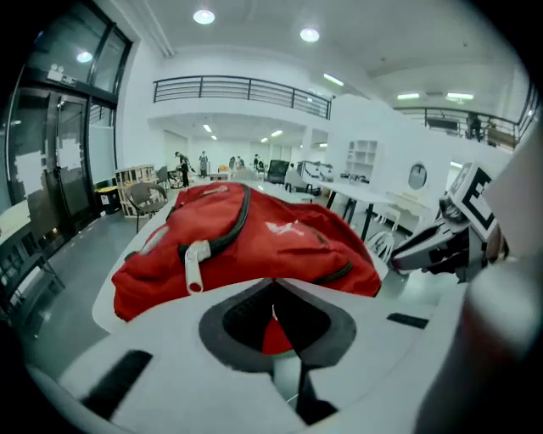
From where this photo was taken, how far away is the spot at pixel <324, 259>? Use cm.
~17.3 centimetres

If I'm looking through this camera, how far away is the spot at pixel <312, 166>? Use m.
~3.723 metres

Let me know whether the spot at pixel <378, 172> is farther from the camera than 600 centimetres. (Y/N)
N

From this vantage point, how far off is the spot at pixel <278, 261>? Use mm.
~141 millimetres

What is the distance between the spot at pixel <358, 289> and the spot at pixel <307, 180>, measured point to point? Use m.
~3.995 metres

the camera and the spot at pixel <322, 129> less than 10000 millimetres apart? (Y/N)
Y

